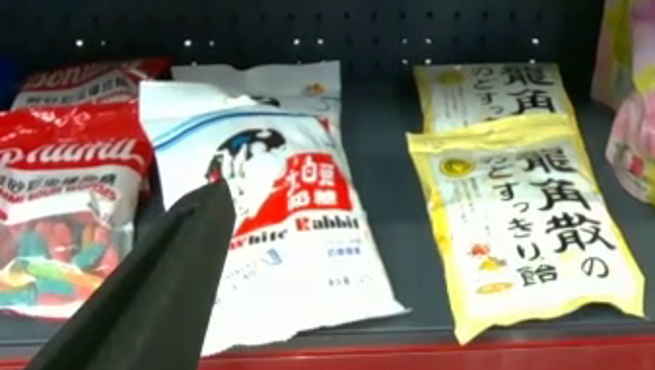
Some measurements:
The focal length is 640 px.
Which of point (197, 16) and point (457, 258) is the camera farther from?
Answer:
point (197, 16)
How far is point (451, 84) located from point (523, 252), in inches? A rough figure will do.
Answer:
7 in
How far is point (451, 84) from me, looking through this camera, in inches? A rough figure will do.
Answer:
20 in
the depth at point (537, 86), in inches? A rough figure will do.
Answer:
19 in
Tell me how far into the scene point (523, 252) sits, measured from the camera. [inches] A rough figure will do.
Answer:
15 in
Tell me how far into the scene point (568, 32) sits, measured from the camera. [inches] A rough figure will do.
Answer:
20 in
